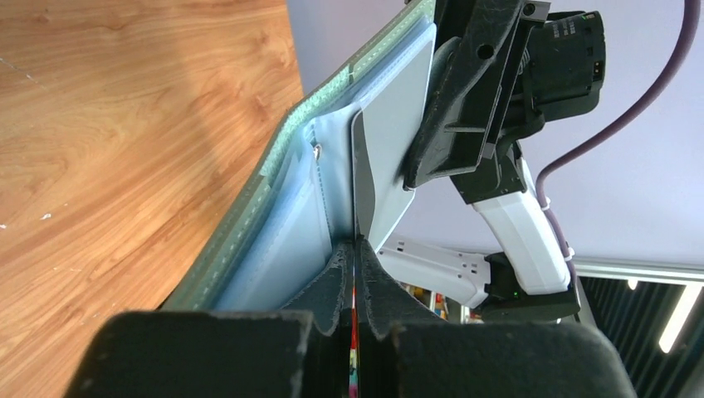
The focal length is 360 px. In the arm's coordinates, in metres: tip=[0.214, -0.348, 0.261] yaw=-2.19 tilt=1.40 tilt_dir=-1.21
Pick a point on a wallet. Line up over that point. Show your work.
Wallet: at (285, 224)
Going straight down, the gripper lands: left of the image
Offset right in the image ~ -0.057 m (as if seen from straight overhead; perspective puts the point's pixel right of the landing spot)
Offset up in the image ~ 0.008 m
Image right, in the arm's axes = (cos(yaw), sin(yaw)) = (cos(-2.19), sin(-2.19)) = (-0.580, -0.814)
Image up, in the arm's axes = (-sin(yaw), cos(yaw)) = (0.814, -0.580)
Move = offset right * image right + offset up * image up = -0.057 * (-0.580, -0.814) + 0.008 * (0.814, -0.580) = (0.040, 0.042) m
Goal = tip + move = (0.214, -0.348) + (0.040, 0.042) = (0.254, -0.306) m
Length of the move = sqrt(0.040**2 + 0.042**2) = 0.058 m
Lined up to begin with (within 0.02 m)? 0.058 >= 0.02, so no
